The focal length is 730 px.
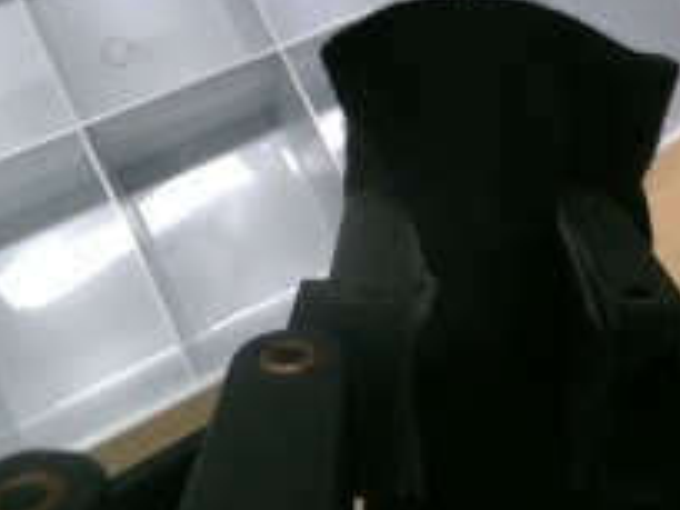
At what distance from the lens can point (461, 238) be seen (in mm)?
94

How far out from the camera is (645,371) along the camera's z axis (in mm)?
76

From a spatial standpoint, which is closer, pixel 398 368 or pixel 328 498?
pixel 328 498

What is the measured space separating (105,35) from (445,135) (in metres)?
0.210

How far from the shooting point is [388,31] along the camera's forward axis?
0.091 meters

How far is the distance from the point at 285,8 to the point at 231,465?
0.802 feet

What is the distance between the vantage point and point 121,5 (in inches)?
10.55

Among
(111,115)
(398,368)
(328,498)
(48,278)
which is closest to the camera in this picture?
(328,498)

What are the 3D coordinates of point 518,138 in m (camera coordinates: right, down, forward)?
(0.023, -0.015, 0.092)

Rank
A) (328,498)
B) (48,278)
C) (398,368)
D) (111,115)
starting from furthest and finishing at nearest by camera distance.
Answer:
(48,278), (111,115), (398,368), (328,498)

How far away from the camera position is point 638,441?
7.9 cm

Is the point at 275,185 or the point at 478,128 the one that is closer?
the point at 478,128

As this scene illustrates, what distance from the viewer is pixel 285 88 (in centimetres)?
23.7

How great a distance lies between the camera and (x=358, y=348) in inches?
3.00

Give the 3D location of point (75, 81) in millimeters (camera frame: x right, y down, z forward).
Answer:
(-93, -61, 260)

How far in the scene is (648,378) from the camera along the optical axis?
0.076m

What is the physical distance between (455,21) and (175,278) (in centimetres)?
18.9

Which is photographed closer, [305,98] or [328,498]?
[328,498]

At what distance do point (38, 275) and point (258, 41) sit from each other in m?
0.107

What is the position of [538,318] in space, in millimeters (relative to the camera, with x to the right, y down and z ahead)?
(26, 8, 95)

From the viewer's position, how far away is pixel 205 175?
0.869ft

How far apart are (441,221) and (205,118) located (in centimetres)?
16.9

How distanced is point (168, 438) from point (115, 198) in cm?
9.2
